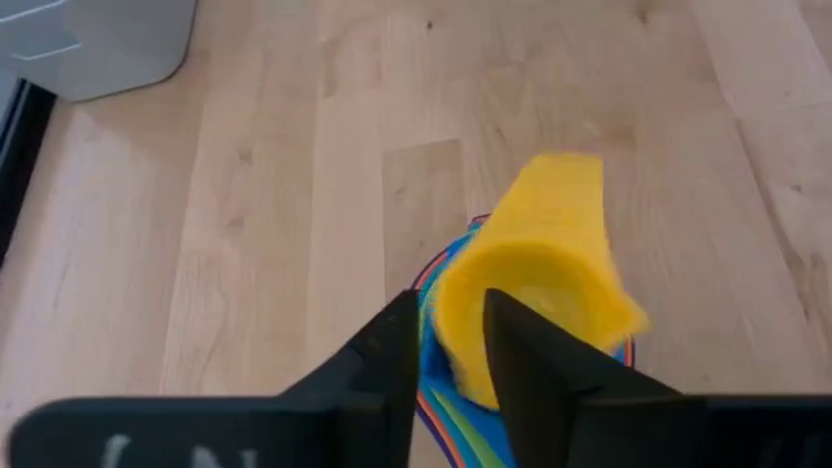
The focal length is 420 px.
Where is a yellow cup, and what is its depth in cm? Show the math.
Location: (536, 255)
Opposite edges: (436, 305), (609, 255)
Span in the image = √((609 - 436)² + (305 - 255)²) = 180 px
Actual span ≈ 5.6 cm
Depth = focal length × actual span / span in the image = 420 × 5.6 / 180 = 13.1 cm
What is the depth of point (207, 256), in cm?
26.5
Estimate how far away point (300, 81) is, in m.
0.29
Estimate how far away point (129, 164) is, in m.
0.31
